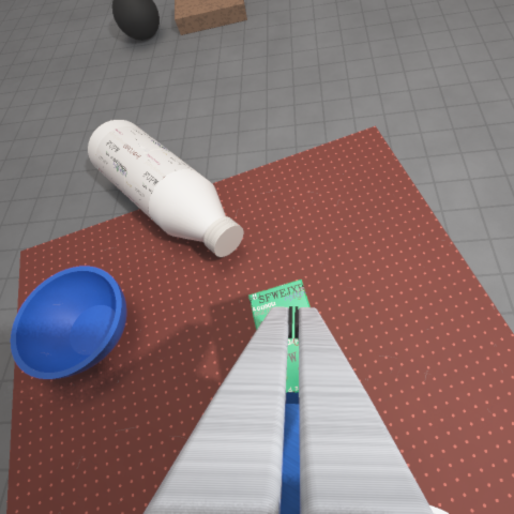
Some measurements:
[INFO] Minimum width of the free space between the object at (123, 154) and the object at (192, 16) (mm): 207 mm
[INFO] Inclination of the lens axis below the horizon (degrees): 61°
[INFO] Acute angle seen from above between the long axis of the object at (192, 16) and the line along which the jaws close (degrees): 10°
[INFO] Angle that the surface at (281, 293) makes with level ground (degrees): 0°
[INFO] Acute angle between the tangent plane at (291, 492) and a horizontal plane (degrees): 0°
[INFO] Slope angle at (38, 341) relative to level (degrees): 62°
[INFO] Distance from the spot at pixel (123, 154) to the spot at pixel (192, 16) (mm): 272 mm
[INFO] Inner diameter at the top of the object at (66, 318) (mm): 75 mm
